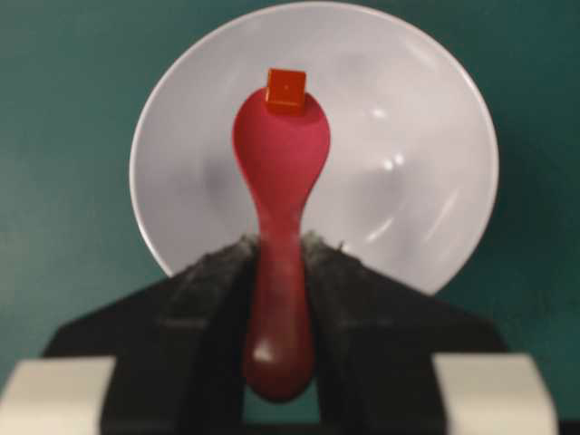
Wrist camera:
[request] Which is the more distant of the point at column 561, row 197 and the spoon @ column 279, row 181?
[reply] The point at column 561, row 197.
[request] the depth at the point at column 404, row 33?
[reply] Approximately 0.270 m.
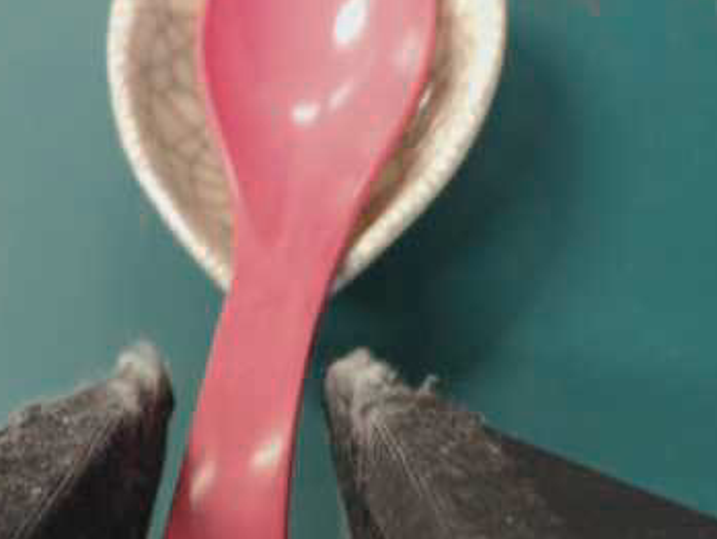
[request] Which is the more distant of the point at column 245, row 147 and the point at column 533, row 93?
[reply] The point at column 533, row 93.
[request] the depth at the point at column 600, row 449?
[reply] Approximately 0.208 m.
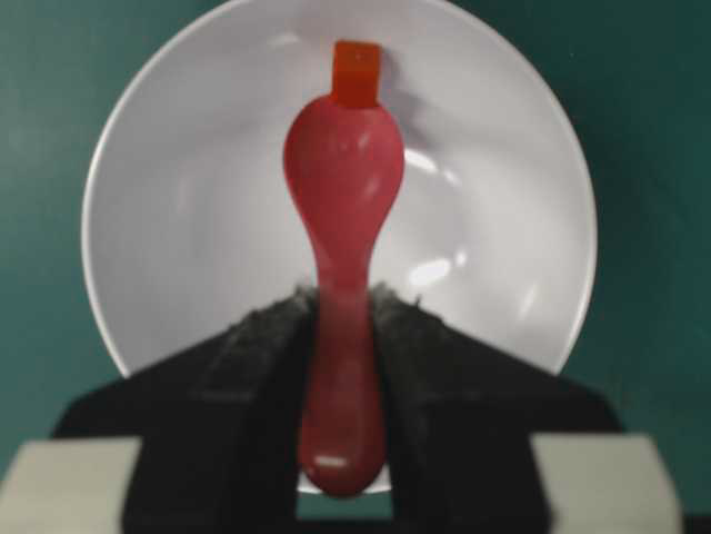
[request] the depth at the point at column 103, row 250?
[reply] Approximately 0.223 m.
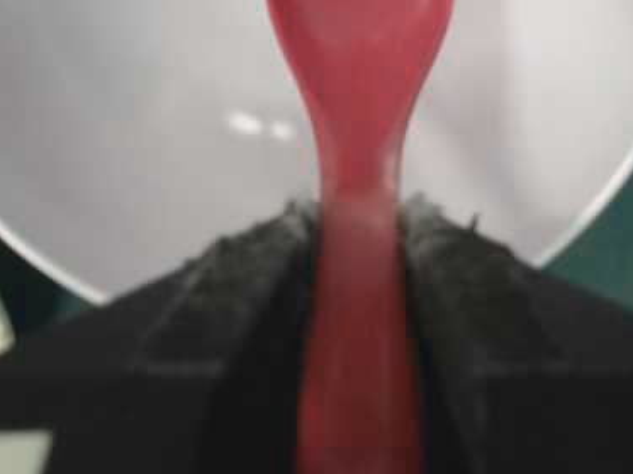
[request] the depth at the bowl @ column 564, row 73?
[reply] Approximately 0.235 m.
